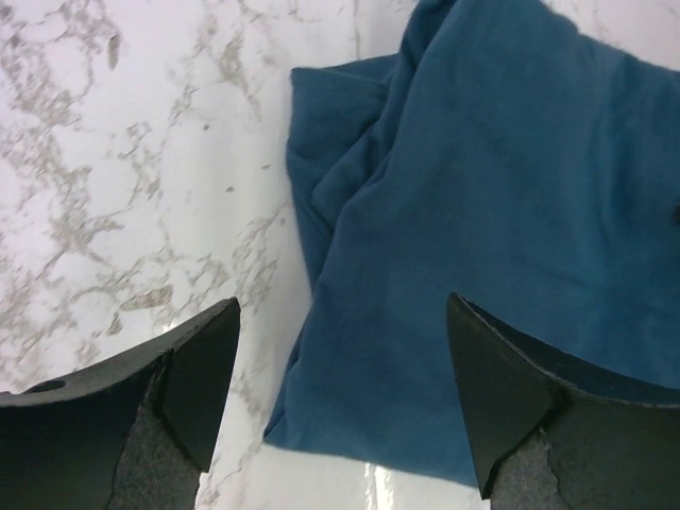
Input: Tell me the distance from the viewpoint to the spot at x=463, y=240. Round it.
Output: 0.22 m.
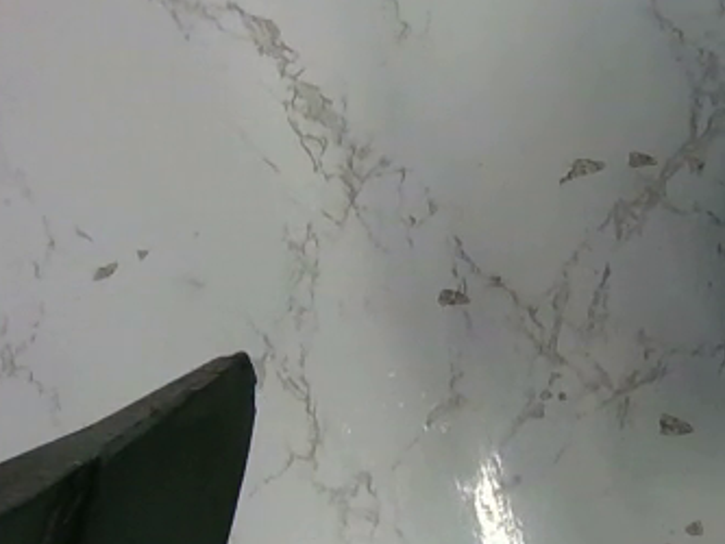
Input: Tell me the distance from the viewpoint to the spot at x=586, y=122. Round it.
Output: 0.29 m.
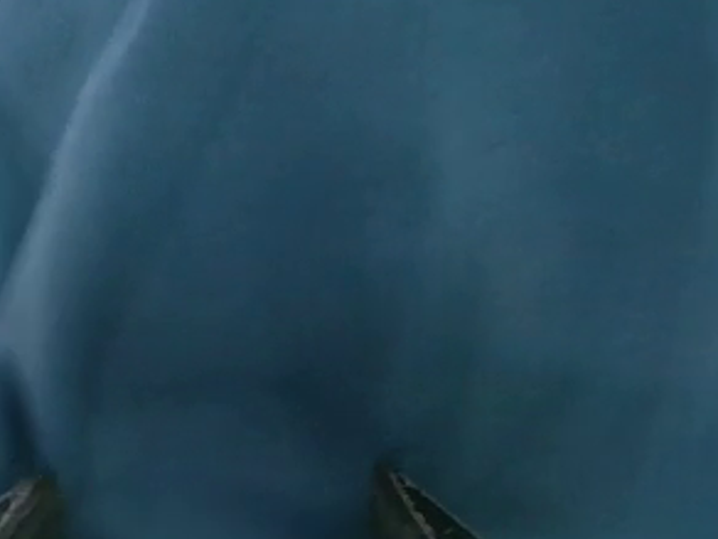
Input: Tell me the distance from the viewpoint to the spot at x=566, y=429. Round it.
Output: 0.16 m.
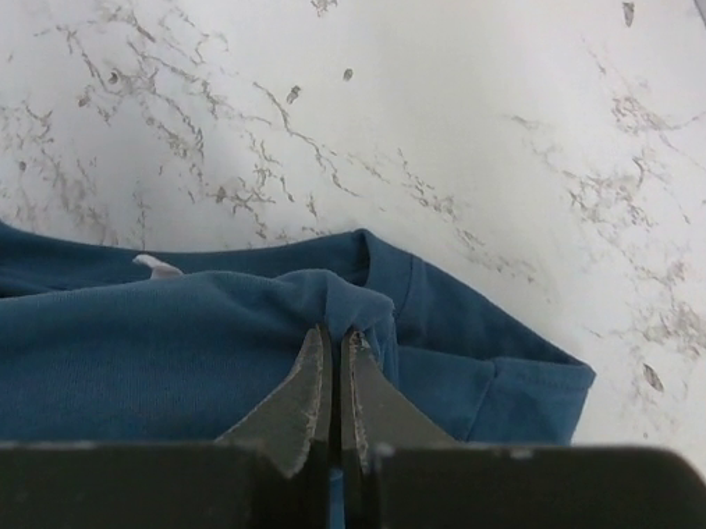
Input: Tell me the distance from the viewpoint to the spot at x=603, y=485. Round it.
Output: 0.03 m.
